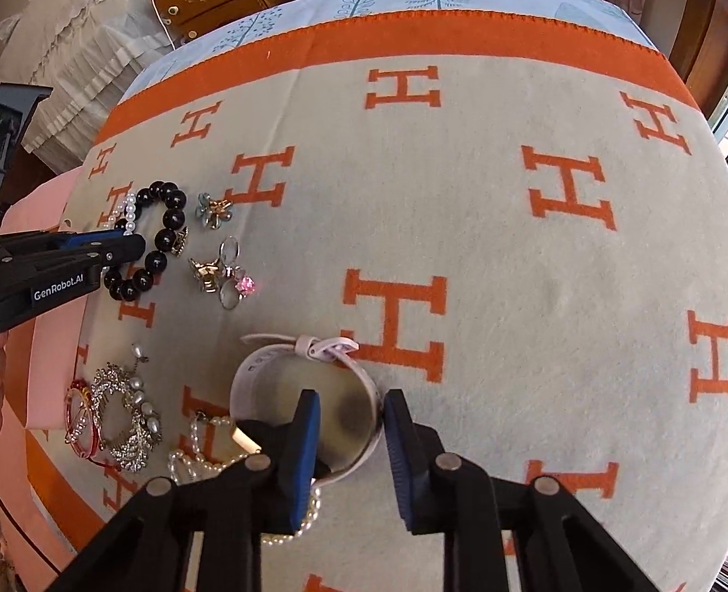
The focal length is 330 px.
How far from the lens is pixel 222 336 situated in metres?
0.16

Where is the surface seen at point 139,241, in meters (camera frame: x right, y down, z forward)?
(-0.157, -0.040, 0.191)

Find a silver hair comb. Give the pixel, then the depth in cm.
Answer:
(126,417), 16.6 cm

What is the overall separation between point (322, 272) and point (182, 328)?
91 mm

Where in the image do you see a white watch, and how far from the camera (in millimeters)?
(264, 368), 146 millimeters

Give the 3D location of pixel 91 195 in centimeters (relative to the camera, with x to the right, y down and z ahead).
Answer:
(-29.7, -11.7, 25.9)

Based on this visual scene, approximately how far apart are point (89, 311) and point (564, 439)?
0.33 m

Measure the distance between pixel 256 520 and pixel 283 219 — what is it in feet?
0.48

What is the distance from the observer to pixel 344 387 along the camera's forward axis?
0.450ft

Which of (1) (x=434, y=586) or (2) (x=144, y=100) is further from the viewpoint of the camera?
(2) (x=144, y=100)

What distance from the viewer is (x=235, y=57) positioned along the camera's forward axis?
246mm

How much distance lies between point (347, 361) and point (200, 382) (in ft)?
0.29

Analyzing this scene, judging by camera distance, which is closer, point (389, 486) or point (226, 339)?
point (389, 486)

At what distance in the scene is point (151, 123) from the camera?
0.26 m

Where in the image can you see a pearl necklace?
(195, 465)

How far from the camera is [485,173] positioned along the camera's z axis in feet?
0.48

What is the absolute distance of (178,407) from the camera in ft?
0.52

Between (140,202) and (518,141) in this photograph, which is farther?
(140,202)

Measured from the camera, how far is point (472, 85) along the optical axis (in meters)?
0.17

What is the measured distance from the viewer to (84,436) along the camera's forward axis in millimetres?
176
